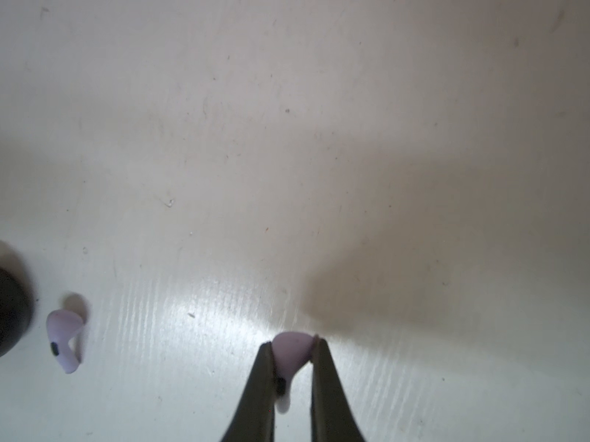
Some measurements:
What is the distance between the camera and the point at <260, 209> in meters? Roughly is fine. 0.12 meters
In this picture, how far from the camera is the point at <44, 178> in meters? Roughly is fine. 0.12 meters
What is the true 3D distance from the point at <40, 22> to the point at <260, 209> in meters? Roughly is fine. 0.14 meters
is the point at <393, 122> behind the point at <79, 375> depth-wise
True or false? False
